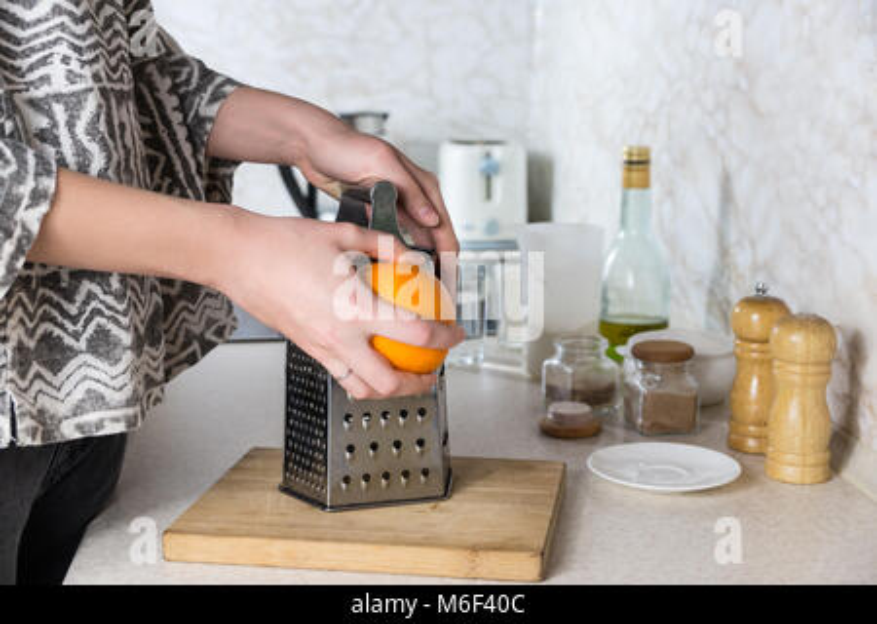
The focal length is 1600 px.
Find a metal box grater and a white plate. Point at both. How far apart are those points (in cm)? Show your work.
Metal box grater: at (367, 428), depth ≈ 132.4 cm
White plate: at (665, 467), depth ≈ 142.8 cm
Offset across the image ≈ 26.6 cm
Depth offset = 142.8 - 132.4 = 10.4 cm
Distance = √(offset across the image² + depth offset²) = √(26.6² + 10.4²) = 28.6 cm
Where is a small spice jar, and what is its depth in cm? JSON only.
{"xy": [661, 389], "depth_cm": 153.3}
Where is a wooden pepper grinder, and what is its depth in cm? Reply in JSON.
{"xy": [801, 400], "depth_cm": 137.4}
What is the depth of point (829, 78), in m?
1.45
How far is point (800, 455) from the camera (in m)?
1.39
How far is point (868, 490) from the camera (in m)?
1.37
